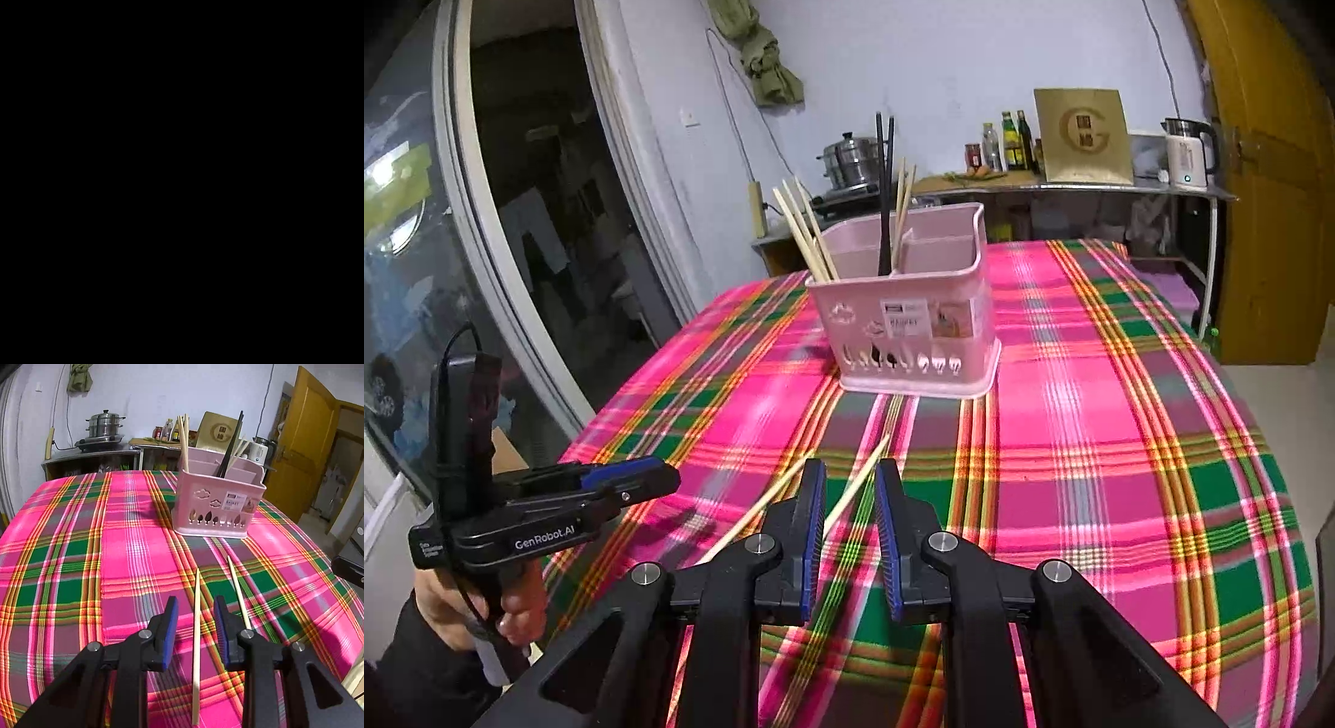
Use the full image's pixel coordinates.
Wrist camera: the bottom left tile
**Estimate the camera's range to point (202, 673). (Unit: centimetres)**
13.3 centimetres.

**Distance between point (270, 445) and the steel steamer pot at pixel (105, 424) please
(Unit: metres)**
1.269 metres.

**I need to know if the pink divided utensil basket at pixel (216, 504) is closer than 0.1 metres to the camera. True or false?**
False.

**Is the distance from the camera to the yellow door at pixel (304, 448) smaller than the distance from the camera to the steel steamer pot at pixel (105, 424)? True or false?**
False.

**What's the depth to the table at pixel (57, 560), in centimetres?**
20.9 centimetres.

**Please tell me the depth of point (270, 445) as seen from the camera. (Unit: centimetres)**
109.7 centimetres.

